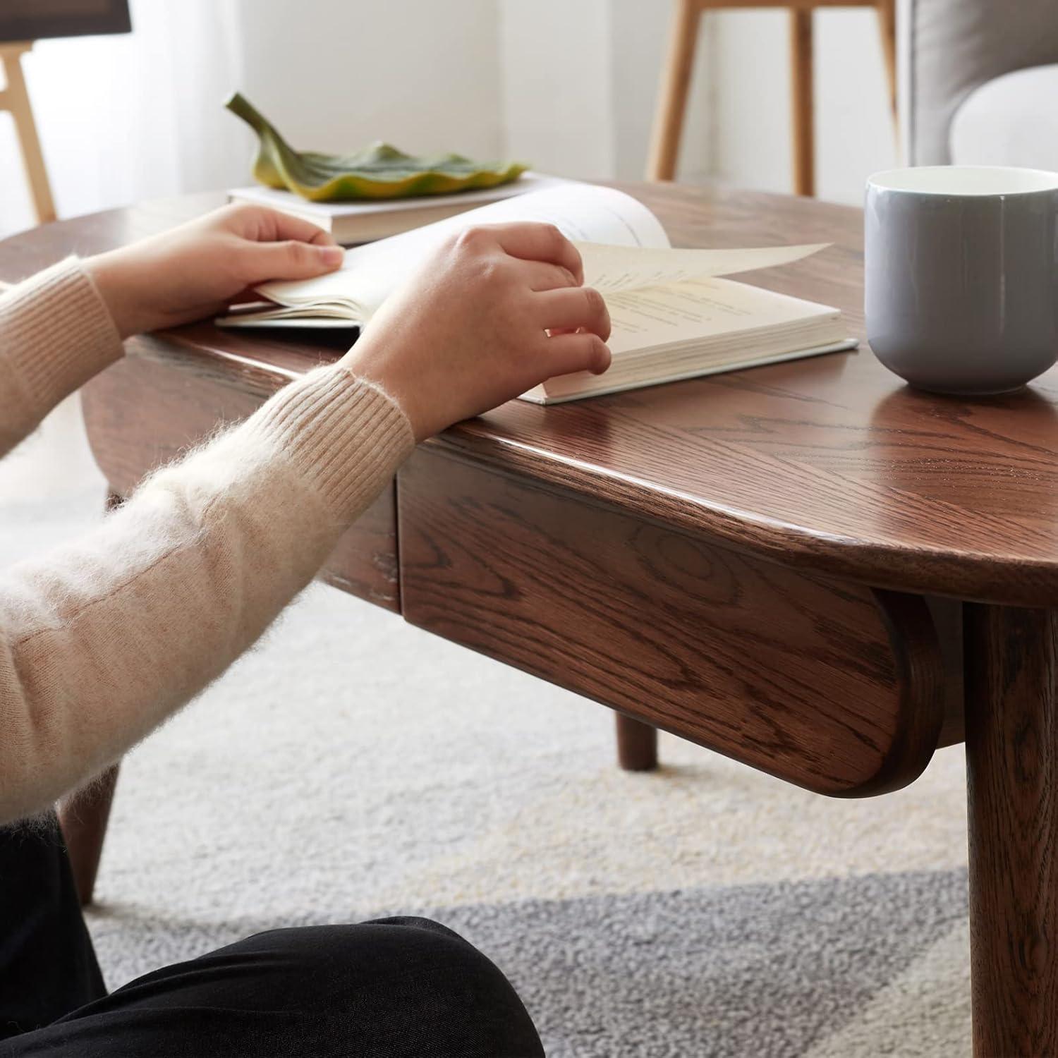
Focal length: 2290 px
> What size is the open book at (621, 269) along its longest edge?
295 millimetres
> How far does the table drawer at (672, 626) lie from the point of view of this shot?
953 millimetres
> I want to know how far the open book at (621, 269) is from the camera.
1076 millimetres
